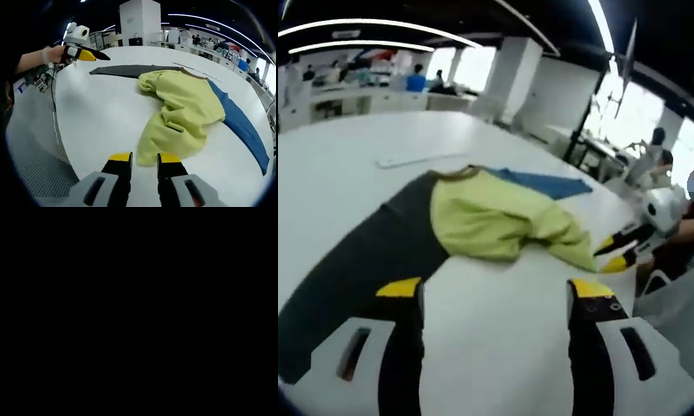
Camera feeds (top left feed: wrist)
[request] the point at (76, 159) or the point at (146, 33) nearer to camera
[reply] The point at (76, 159).
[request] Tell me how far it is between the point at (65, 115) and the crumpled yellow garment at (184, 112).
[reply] Roughly 31.2 cm.
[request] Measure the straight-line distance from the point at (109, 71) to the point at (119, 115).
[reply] Roughly 28.7 cm.
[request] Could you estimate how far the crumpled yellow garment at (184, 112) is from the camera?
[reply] Roughly 12.6 cm.
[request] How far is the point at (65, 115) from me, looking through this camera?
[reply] Roughly 20.4 cm.
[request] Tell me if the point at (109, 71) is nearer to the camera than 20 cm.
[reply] Nope.
